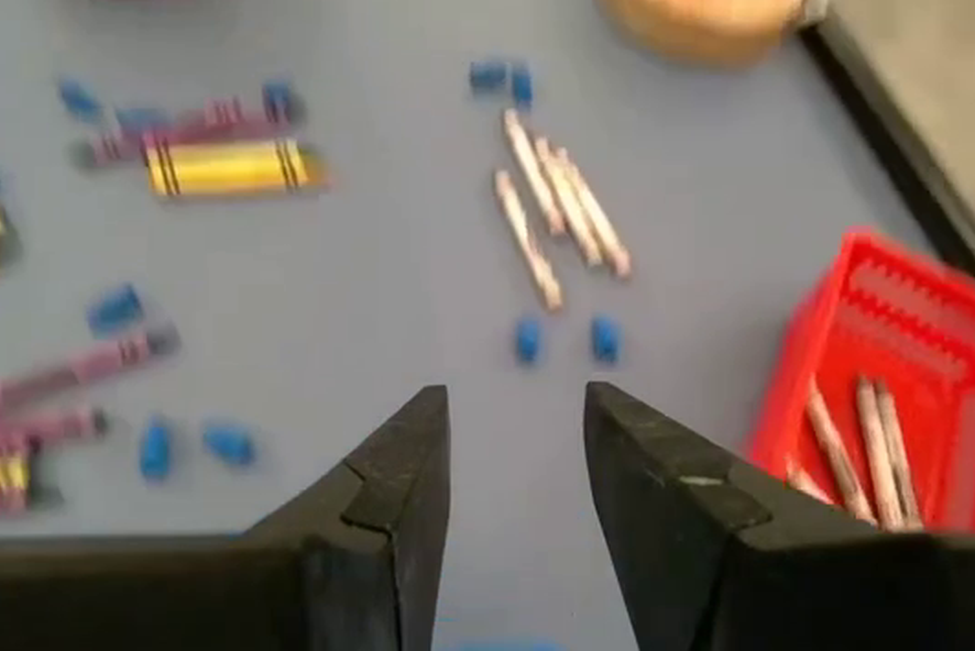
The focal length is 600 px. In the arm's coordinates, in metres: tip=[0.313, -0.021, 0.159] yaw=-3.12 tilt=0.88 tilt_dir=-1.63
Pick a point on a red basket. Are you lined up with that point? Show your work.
Red basket: at (900, 395)
Where the gripper would land, going straight down: (452, 550)
Offset right in the picture: about 0.232 m
Offset up in the picture: about 0.078 m
Picture right, in the arm's axes = (cos(yaw), sin(yaw)) = (cos(-3.12), sin(-3.12)) = (-1.000, -0.022)
Picture up, in the arm's axes = (-sin(yaw), cos(yaw)) = (0.022, -1.000)
Move = offset right * picture right + offset up * picture up = 0.232 * (-1.000, -0.022) + 0.078 * (0.022, -1.000) = (-0.230, -0.083) m
Goal = tip + move = (0.313, -0.021) + (-0.230, -0.083) = (0.083, -0.104) m
Distance to move = sqrt((-0.230)^2 + (-0.083)^2) = 0.245 m
Lined up (within 0.02 m)? 0.245 >= 0.02, so no
